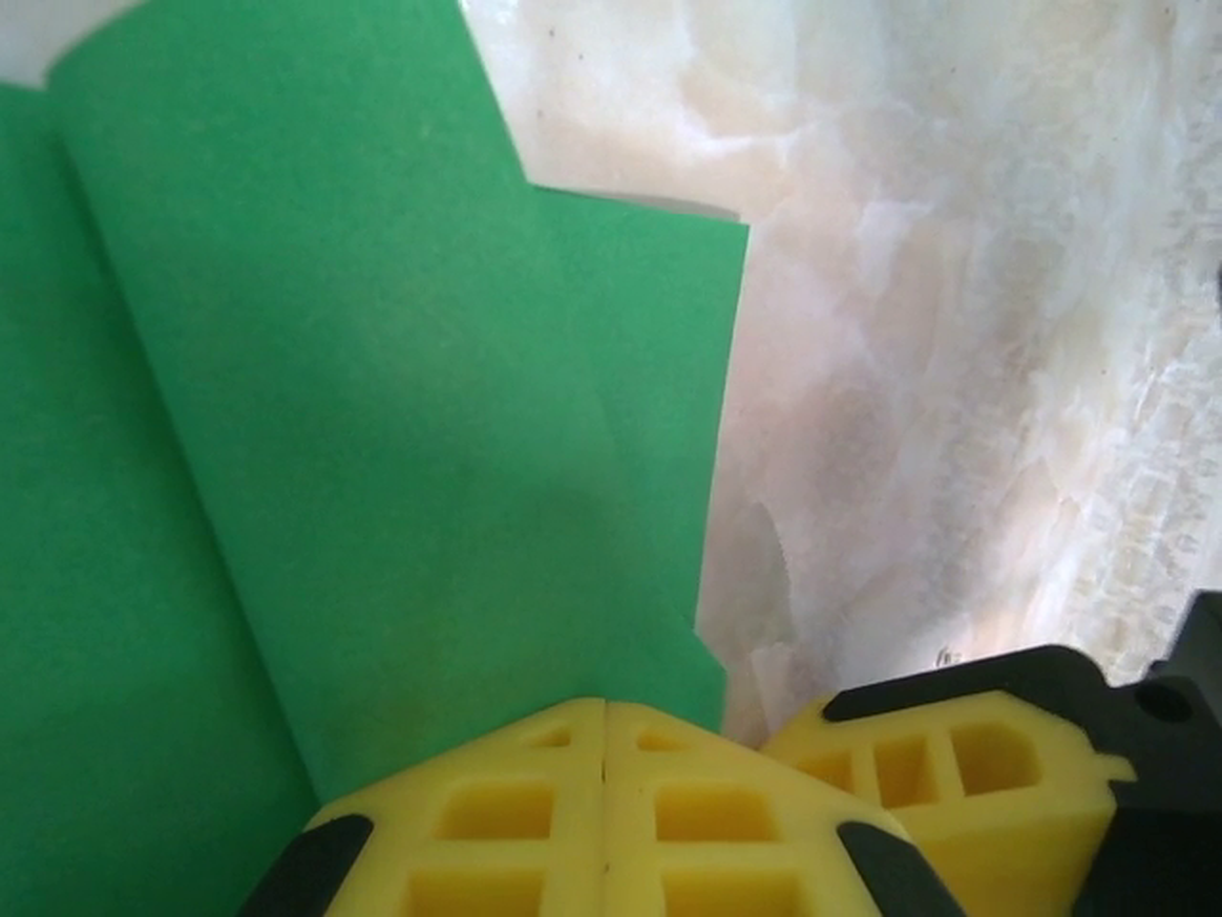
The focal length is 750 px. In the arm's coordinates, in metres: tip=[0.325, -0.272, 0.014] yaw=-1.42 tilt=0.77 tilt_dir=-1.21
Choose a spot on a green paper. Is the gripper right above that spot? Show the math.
Green paper: pixel (155, 784)
Spot straight below the gripper: (599, 735)
Error right in the picture ~ -0.047 m
Error up in the picture ~ 0.017 m (measured in the arm's xy plane; from this camera angle, the point appears below the landing spot)
Picture right, in the arm's axes = (cos(yaw), sin(yaw)) = (cos(-1.42), sin(-1.42)) = (0.150, -0.989)
Picture up, in the arm's axes = (-sin(yaw), cos(yaw)) = (0.989, 0.150)
Move = error right * picture right + error up * picture up = -0.047 * (0.150, -0.989) + 0.017 * (0.989, 0.150) = (0.010, 0.049) m
New position = tip + move = (0.325, -0.272) + (0.010, 0.049) = (0.335, -0.223) m
Length of the move = sqrt(0.010**2 + 0.049**2) = 0.050 m
Lined up (within 0.02 m)? 0.050 >= 0.02, so no
